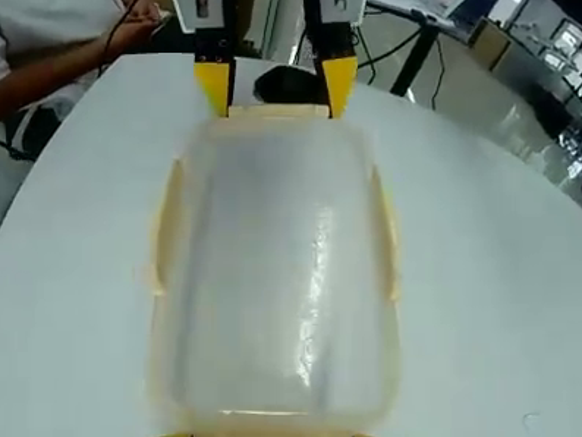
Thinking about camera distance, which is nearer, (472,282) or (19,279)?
(19,279)

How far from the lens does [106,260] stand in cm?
21.8

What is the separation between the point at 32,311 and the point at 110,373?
0.091 m

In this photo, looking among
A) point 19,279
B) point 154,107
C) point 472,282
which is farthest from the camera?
point 154,107

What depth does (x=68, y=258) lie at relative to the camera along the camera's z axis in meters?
0.210

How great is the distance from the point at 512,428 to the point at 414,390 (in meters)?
0.155

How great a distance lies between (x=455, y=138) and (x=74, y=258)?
52.9cm

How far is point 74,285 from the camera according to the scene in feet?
0.655

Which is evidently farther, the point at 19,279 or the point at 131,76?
the point at 131,76

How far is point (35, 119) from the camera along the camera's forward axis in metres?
0.664

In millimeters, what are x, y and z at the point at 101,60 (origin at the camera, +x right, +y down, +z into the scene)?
(-335, -321, 448)

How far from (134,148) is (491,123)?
10.081 ft

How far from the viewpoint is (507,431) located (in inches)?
8.12

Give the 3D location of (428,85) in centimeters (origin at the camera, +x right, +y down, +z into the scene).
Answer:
(118.8, -121.1, 233.7)

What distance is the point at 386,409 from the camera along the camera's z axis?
7.81 inches

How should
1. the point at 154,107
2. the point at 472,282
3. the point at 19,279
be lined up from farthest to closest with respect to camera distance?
the point at 154,107, the point at 472,282, the point at 19,279

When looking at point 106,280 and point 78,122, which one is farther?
point 78,122

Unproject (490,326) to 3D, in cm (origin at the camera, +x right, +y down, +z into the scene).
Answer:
(21.8, 10.1, 26.8)

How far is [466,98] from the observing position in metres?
2.499

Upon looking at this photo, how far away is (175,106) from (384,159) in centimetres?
25.3

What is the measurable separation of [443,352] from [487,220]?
20.8 cm

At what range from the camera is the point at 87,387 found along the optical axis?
6.31 inches

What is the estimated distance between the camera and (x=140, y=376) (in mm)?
176
